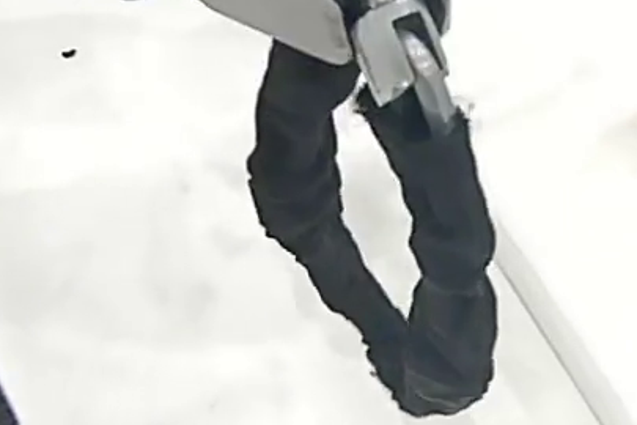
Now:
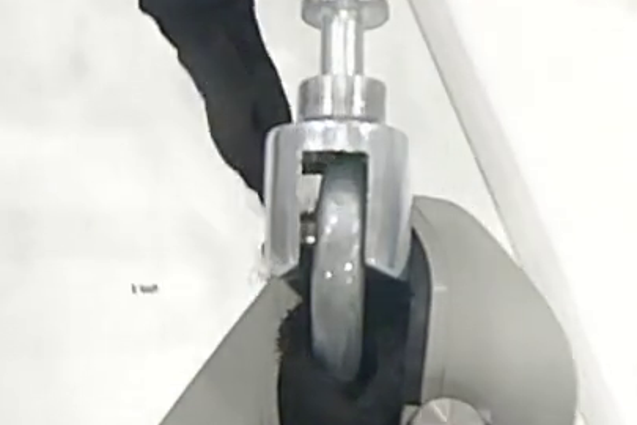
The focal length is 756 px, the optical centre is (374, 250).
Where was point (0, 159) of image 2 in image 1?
[142, 367]
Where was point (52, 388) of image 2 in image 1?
out of view
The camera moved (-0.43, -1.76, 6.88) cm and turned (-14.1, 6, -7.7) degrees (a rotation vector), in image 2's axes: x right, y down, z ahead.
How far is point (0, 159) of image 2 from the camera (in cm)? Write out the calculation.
Match in image 1: (142, 367)
Lens distortion: small
Without the rotation = (142, 367) rotated by (14.1, -6, 7.7) degrees = (51, 142)
Parallax in x = 51 − 0 = 51 px
Pixels from centre = 51 − 374 = -323 px
Depth = (focal length × move right − pixels from centre × move ahead) ÷ parallax = (756 × (-0.43) − (-323) × 6.88) ÷ 51 = (-325.08 − (-2222.24)) ÷ 51 = 1897.16 ÷ 51 = 37.2 cm
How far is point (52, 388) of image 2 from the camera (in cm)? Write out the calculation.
Match in image 1: out of view, so can't triangulate
Estimated depth ≈ 35.3 cm
